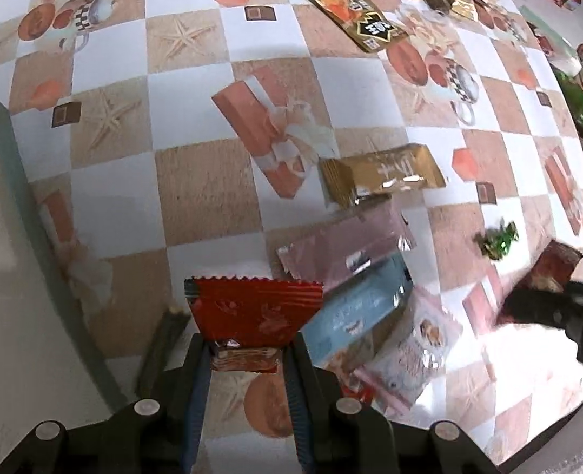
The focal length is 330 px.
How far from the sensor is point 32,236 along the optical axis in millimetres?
175

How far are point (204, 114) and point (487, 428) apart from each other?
36.8 cm

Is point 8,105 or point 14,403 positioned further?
point 8,105

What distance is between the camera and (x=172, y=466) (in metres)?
0.059

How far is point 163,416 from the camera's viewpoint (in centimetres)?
6.9

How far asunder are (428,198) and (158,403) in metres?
0.238

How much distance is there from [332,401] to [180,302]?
0.469 ft

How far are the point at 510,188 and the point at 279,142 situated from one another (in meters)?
0.229

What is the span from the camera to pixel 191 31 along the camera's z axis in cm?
22.5

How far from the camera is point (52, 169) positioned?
0.189 metres

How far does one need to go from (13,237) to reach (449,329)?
0.334 m

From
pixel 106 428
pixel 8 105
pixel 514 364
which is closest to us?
pixel 106 428

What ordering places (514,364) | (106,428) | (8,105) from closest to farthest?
1. (106,428)
2. (8,105)
3. (514,364)

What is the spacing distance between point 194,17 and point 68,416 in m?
0.315

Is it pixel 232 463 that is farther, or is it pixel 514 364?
pixel 514 364

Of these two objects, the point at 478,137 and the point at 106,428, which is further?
the point at 478,137

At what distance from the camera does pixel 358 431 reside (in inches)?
2.63

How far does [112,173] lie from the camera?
0.653ft

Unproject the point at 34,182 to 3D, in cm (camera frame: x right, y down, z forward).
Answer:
(-18.1, -4.3, 18.4)

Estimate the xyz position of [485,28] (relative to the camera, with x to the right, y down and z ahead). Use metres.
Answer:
(0.256, -0.264, 0.308)

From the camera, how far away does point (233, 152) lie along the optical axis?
219 millimetres

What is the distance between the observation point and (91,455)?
0.055 meters

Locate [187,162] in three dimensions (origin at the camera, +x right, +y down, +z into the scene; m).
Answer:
(-0.068, -0.051, 0.211)
